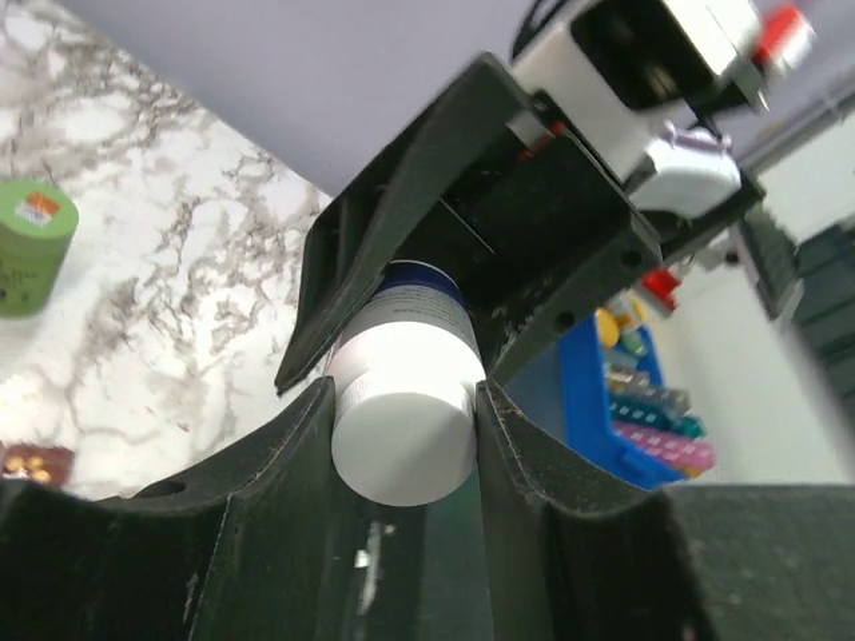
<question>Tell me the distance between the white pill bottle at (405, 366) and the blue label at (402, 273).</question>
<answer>Approximately 6.1 cm.</answer>
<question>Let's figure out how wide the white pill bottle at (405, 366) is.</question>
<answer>Approximately 3.8 cm.</answer>
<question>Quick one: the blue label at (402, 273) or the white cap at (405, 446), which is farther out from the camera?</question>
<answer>The blue label.</answer>
